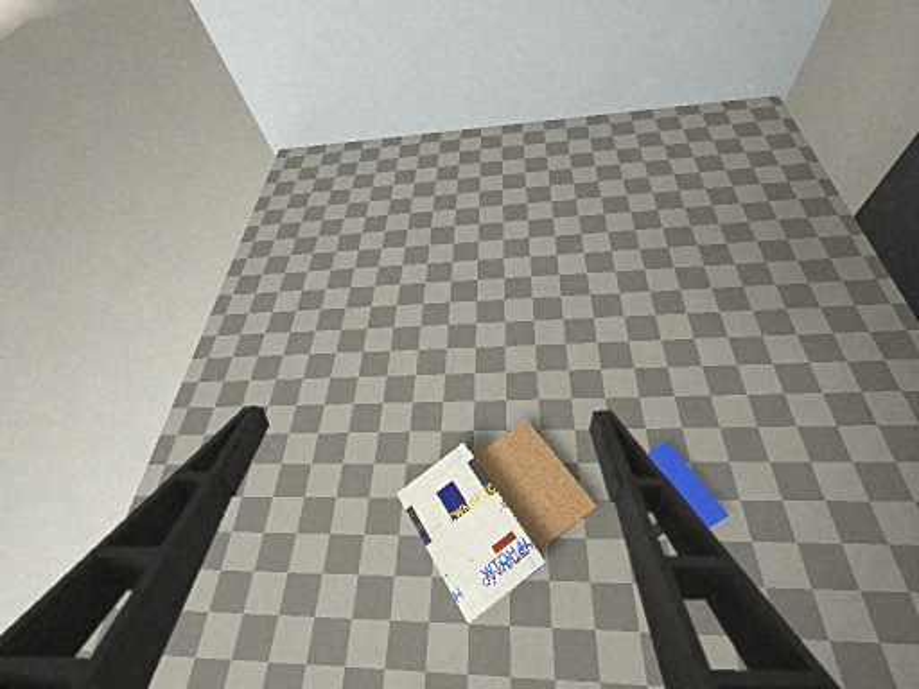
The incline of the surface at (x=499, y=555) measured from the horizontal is 10°.
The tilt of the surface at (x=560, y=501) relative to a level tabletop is 0°.
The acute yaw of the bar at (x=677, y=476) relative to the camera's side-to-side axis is 64°.
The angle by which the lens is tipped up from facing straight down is 33°.
